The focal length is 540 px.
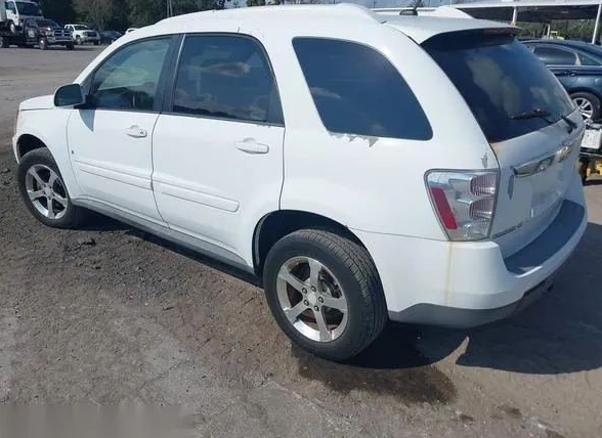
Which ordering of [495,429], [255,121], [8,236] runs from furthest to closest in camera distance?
[8,236]
[255,121]
[495,429]

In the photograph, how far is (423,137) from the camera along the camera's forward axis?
98.1 inches

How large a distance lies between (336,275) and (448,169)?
32.0 inches

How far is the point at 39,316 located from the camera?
3.56 metres

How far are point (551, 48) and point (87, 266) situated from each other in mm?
9906

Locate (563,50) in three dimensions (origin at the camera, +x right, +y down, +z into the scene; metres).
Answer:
(5.11, -3.27, 10.41)

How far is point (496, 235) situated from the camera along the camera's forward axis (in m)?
2.52

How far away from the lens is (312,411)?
8.92 feet

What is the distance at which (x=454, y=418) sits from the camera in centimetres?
267

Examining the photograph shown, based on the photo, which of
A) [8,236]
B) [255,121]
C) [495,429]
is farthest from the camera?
[8,236]

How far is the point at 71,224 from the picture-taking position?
16.1 feet

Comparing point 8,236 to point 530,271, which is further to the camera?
point 8,236

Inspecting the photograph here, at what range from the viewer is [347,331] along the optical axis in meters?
2.89

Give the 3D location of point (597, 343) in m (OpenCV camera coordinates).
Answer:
(1.82, 0.77, 3.30)

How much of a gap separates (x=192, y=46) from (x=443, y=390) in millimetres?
2594

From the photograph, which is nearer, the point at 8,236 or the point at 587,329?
the point at 587,329

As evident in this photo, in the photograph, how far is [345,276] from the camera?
276 centimetres

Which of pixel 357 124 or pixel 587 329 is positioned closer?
pixel 357 124

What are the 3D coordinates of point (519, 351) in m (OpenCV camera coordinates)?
(1.30, 0.79, 3.20)

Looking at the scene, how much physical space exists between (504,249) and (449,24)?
127 centimetres

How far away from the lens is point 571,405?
275cm

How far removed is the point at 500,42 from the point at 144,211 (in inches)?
103

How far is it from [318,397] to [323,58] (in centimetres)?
179
